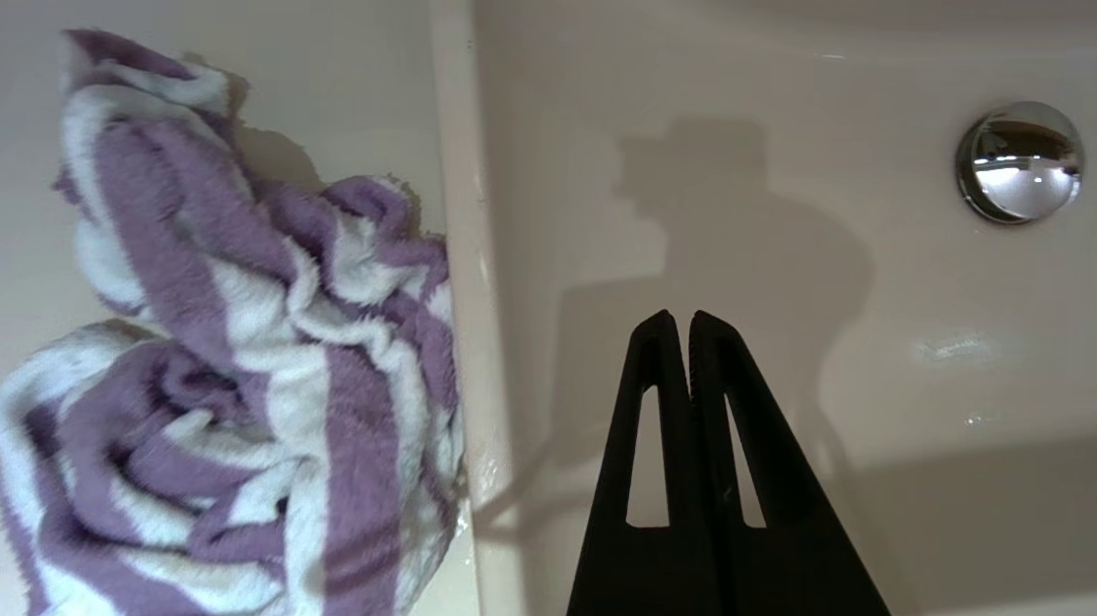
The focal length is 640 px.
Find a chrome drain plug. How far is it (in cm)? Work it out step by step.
Location: (1018, 162)
Opposite edges: (954, 175), (1085, 151)
Size in pixels = √((1085 − 954)² + (175 − 151)²) = 133 px
Physical size ≈ 6.8 cm
Depth = focal length × physical size / size in pixels = 640 × 6.8 / 133 = 32.7 cm
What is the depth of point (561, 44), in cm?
28.8
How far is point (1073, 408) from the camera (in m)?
0.332
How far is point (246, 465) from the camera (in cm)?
22.9
